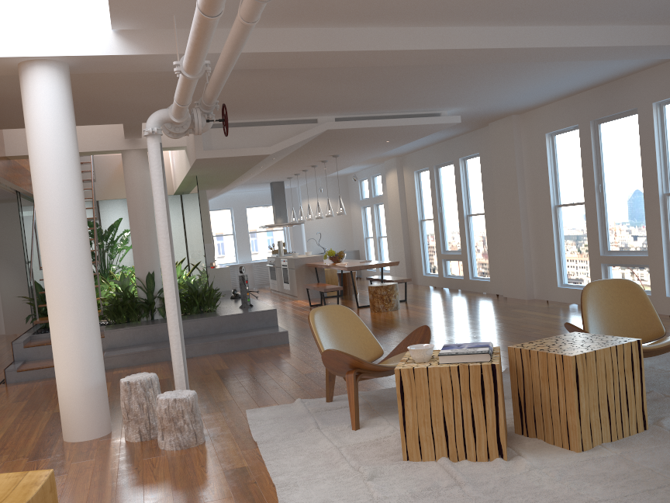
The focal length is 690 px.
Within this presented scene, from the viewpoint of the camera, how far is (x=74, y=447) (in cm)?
466

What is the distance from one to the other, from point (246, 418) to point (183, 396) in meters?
0.73

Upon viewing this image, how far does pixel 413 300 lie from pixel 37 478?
30.1ft

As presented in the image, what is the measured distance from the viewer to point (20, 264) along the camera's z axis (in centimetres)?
1250

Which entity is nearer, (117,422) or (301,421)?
(301,421)

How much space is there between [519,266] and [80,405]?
7096 mm

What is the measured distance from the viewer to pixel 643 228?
7.88 metres

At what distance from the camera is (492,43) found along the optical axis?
219 inches

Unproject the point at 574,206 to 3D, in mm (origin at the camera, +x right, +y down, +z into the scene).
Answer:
(3183, -603, 9096)

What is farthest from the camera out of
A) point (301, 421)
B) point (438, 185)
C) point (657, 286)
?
point (438, 185)

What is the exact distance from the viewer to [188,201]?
11675mm

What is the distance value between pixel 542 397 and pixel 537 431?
217mm

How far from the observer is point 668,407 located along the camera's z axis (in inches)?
164

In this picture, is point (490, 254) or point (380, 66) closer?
point (380, 66)

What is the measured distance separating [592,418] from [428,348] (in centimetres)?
93

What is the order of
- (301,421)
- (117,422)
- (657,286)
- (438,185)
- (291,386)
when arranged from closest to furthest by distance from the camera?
(301,421)
(117,422)
(291,386)
(657,286)
(438,185)

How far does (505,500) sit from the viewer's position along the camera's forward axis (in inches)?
120

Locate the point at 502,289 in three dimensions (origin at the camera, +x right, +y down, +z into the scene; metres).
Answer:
(2.69, 0.61, 11.00)

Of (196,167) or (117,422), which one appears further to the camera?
(196,167)

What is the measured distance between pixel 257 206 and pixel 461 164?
25.1ft

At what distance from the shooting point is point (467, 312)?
30.7 feet

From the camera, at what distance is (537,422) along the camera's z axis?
3.80 m

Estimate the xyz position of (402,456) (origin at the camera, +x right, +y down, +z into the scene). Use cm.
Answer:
(37, 114, 378)
